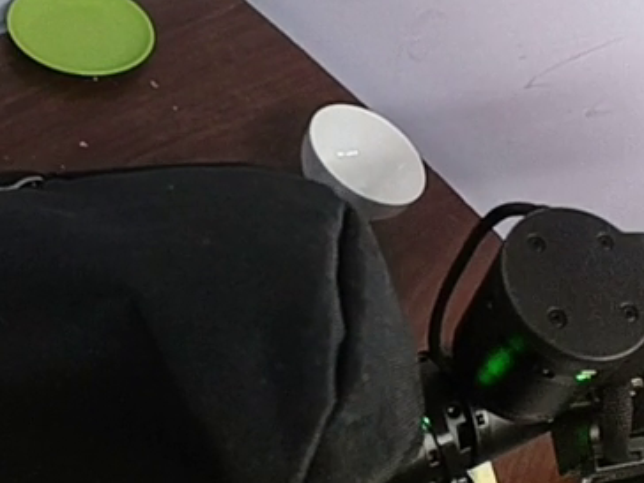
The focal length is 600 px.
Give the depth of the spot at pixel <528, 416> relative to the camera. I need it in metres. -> Approx. 0.199 metres.
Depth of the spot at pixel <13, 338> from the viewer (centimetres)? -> Approx. 10.5 centimetres.
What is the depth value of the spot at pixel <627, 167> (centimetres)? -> Approx. 60.6 centimetres.
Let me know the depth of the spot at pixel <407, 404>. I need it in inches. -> Approx. 4.0 inches.
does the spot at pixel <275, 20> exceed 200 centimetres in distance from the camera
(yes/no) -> No.
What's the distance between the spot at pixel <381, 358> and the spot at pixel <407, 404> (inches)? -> Approx. 0.4 inches.
